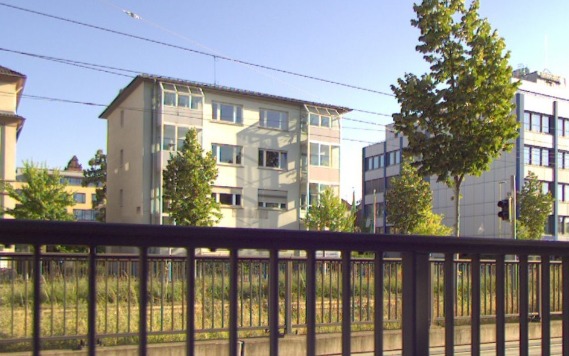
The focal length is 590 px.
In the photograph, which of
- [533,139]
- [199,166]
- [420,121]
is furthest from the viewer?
[533,139]

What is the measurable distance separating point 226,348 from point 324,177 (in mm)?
40015

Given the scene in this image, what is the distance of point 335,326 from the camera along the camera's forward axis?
310 inches

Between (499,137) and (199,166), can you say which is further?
(199,166)

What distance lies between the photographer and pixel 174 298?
17215mm

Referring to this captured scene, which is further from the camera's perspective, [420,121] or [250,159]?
[250,159]

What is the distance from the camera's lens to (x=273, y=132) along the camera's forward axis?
46773 mm

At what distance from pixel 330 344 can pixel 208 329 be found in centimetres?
168

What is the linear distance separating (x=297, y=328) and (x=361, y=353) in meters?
1.02

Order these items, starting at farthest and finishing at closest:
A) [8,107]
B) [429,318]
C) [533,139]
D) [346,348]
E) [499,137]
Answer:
[533,139], [8,107], [499,137], [429,318], [346,348]

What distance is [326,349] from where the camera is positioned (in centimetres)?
760

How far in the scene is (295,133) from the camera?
156 feet

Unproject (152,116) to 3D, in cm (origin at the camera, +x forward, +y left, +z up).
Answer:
(4246, 916, 404)

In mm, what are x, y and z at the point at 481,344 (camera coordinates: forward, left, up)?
(8955, -3072, -2483)

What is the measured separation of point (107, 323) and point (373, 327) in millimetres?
3568

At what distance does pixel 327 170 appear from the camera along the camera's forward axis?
47.2 metres

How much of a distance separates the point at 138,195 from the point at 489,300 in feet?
134

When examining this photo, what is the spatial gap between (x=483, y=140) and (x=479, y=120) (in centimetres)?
36

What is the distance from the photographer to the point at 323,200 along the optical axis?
41.9 m

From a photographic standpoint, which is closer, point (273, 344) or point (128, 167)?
point (273, 344)

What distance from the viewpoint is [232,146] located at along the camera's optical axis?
148 feet

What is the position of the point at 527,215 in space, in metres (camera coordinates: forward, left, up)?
(32.32, -13.39, -1.97)

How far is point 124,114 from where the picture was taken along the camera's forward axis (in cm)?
4586
